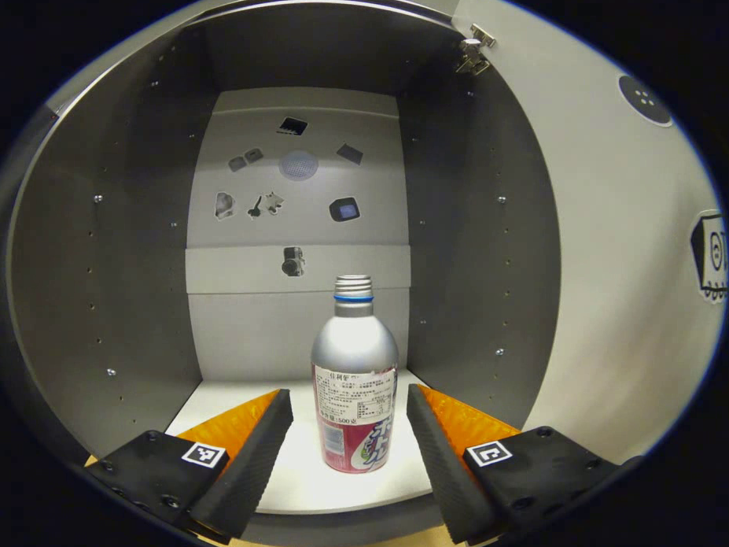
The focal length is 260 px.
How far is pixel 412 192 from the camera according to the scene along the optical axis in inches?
15.50

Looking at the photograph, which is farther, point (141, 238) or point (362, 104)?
point (362, 104)

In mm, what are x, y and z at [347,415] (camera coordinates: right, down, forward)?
(-11, 117, 154)

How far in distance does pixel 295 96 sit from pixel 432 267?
442 millimetres

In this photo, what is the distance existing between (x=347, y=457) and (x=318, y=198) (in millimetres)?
389

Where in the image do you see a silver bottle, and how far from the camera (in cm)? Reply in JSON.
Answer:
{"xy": [355, 376], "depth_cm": 15.4}

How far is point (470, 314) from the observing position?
262 millimetres

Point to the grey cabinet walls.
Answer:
[99,274]

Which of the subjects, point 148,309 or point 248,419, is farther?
point 148,309

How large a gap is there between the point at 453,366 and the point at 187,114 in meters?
0.56

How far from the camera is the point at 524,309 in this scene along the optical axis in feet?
0.62

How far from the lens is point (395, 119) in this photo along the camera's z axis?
41.5 cm

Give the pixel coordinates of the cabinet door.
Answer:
(610, 290)

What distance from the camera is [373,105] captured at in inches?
15.88

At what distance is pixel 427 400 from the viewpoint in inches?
4.80

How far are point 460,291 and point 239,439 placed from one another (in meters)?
0.27

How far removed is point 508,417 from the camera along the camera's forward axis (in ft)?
0.59

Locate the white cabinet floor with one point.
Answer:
[303, 482]

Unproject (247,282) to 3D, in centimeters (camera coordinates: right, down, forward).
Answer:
(-16.7, 1.5, 33.1)

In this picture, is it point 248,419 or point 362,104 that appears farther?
point 362,104

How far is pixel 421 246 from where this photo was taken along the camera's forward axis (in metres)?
0.37
